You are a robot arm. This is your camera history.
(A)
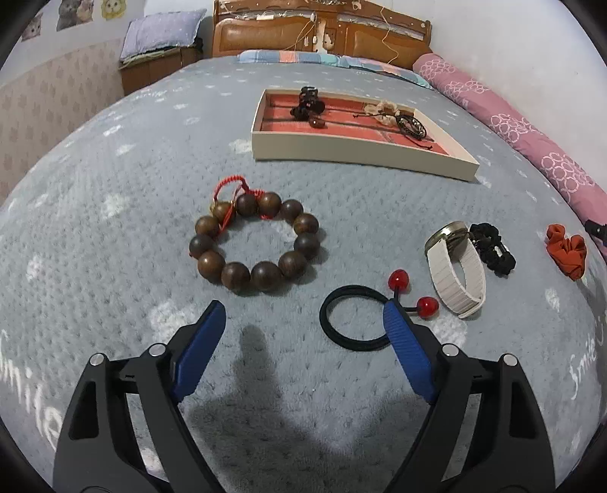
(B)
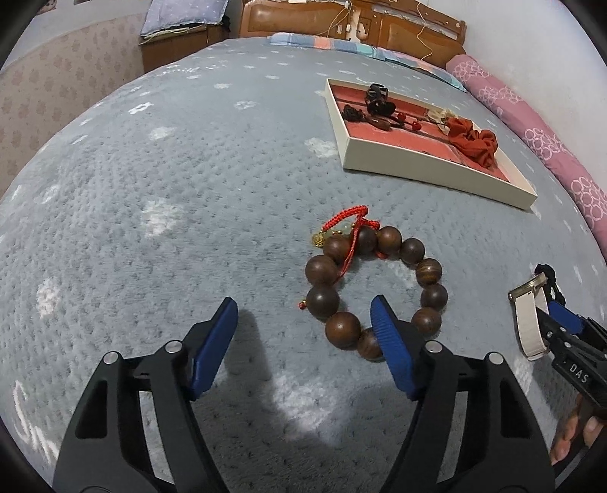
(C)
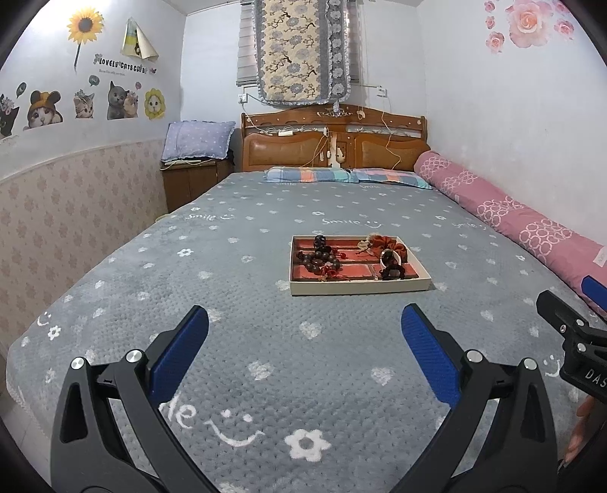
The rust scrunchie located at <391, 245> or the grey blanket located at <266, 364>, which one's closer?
grey blanket

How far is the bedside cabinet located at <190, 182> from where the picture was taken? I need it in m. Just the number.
1.881

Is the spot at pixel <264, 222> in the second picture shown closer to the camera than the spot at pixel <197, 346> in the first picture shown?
Nope.

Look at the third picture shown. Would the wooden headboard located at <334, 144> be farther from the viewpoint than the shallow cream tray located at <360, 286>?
Yep.

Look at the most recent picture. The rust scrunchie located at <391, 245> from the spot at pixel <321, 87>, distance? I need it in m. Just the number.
1.827

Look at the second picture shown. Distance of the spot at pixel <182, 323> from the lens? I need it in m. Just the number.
0.114

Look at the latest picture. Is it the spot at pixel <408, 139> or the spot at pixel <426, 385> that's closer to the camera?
spot at pixel <426, 385>

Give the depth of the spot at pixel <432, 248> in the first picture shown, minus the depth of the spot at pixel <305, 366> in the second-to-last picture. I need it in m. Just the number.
0.055

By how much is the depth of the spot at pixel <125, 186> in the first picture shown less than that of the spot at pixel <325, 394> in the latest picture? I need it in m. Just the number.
0.074

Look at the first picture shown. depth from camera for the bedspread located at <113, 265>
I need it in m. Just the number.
0.143

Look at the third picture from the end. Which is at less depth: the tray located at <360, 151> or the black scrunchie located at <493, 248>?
black scrunchie

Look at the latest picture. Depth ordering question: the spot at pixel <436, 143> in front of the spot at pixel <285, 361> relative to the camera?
Nope.

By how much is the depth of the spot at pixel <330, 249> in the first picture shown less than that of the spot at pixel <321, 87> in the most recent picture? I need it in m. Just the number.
1.622

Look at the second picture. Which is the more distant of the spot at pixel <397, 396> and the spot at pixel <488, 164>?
spot at pixel <488, 164>

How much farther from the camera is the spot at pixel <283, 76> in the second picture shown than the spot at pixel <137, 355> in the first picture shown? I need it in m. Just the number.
0.338

